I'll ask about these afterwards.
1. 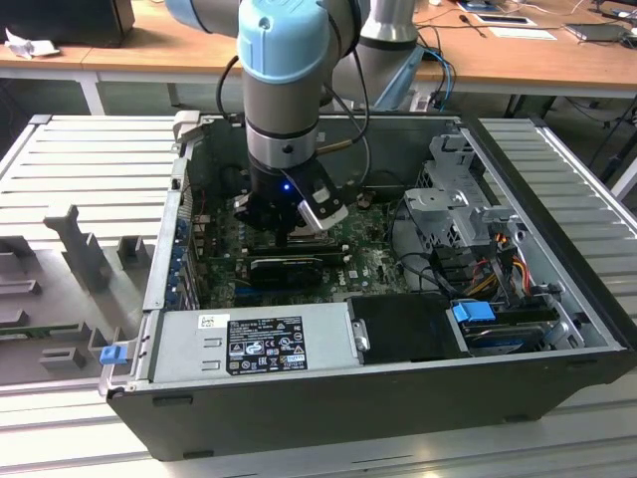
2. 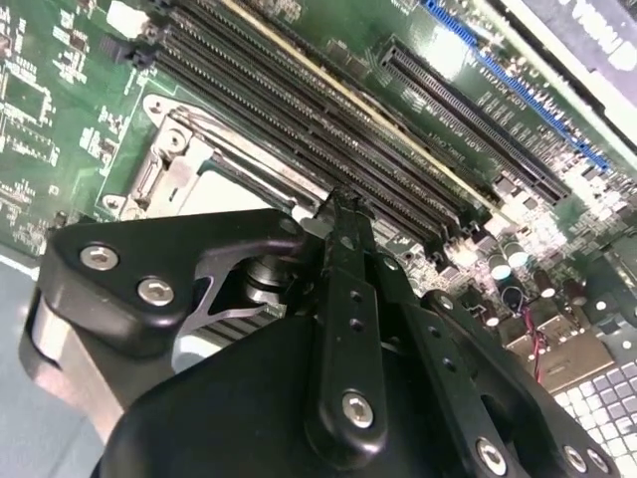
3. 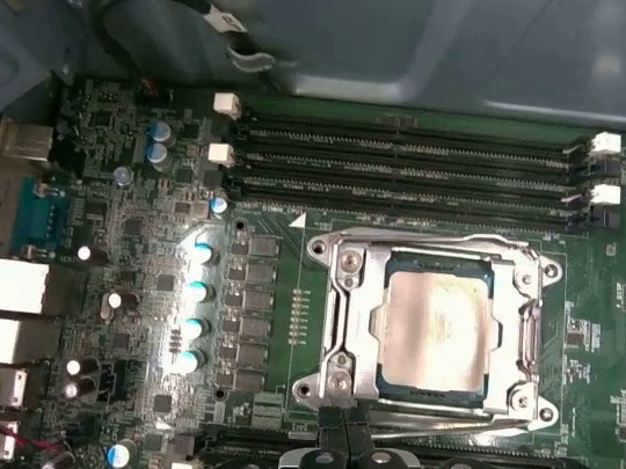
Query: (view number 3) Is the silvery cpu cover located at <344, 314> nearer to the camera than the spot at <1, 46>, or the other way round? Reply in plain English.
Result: The spot at <1, 46>, by the look of it.
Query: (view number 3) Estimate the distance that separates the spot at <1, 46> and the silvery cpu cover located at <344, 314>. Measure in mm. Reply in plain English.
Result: It's about 136 mm.
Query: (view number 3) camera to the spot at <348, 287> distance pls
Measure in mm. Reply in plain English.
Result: Depth: 178 mm.
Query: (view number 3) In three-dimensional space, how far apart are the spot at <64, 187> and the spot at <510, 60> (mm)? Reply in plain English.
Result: roughly 174 mm
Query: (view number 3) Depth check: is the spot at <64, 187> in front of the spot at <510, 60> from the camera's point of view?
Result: no
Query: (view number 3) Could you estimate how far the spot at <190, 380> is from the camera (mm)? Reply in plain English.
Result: Close to 174 mm.
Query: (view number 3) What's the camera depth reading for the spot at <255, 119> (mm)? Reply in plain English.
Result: Somewhere near 187 mm.
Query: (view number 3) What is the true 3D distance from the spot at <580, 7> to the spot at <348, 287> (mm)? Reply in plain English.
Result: Roughly 115 mm in a straight line.
